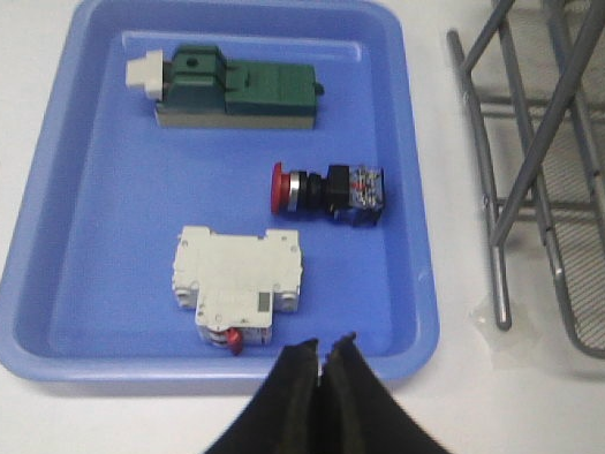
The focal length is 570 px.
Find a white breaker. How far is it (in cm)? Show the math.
Position in the image: (241, 287)
Edges: (172, 284), (299, 289)
Span in the image = √((299 - 172)² + (289 - 284)²) = 127 px
True span ≈ 7.5 cm
Depth = focal length × true span / span in the image = 570 × 7.5 / 127 = 33.7 cm
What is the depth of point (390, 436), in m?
0.08
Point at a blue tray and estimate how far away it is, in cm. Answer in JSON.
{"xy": [87, 207], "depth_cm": 38.0}
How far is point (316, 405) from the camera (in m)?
0.10
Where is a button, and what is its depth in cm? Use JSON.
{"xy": [329, 190], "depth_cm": 38.0}
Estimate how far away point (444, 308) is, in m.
0.38
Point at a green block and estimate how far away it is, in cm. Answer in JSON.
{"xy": [241, 85], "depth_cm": 41.1}
